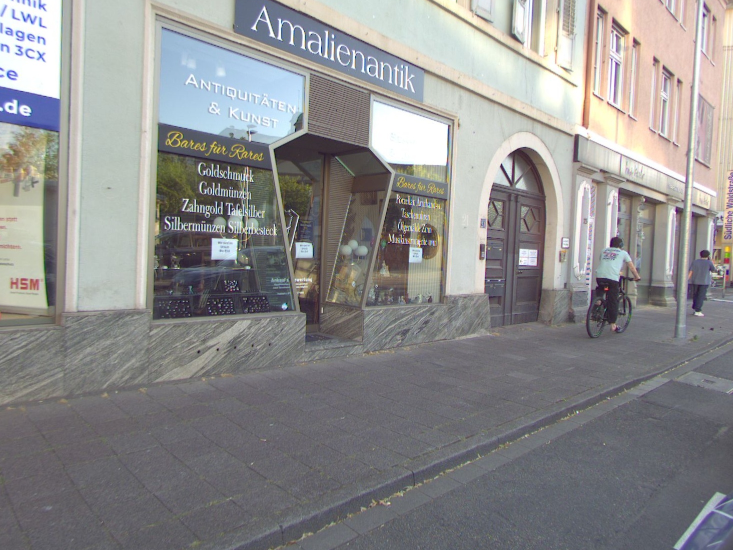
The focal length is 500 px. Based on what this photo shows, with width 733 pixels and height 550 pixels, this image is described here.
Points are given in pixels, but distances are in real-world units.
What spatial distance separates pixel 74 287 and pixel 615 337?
28.0 feet

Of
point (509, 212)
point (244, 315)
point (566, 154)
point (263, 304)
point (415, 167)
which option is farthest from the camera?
point (566, 154)

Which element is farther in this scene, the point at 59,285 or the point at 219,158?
the point at 219,158

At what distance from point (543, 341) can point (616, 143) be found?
631cm

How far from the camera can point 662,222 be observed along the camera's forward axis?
51.6 feet

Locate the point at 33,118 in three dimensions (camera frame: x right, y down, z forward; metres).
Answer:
(-2.63, -1.19, 3.72)

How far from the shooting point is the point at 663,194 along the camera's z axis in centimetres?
1499

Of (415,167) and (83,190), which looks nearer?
(83,190)

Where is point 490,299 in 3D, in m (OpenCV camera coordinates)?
(2.07, 0.39, 8.54)

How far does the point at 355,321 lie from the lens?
21.5ft

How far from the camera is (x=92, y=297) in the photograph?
413 cm

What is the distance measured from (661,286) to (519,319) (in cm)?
835

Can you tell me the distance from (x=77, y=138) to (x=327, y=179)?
11.6 feet

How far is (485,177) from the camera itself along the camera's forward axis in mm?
8374

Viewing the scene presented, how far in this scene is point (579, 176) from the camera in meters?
10.7

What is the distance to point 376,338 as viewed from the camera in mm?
6530

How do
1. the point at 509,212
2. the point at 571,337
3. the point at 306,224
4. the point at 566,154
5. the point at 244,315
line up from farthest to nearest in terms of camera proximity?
the point at 566,154 → the point at 509,212 → the point at 571,337 → the point at 306,224 → the point at 244,315

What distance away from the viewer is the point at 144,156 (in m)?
4.33

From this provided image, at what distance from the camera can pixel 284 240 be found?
21.9 ft

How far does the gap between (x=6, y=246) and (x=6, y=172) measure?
61 cm

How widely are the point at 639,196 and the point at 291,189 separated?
9558 mm

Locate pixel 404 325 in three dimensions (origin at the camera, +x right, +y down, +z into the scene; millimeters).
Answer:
(514, 670, 6964)

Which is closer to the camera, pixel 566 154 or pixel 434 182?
pixel 434 182
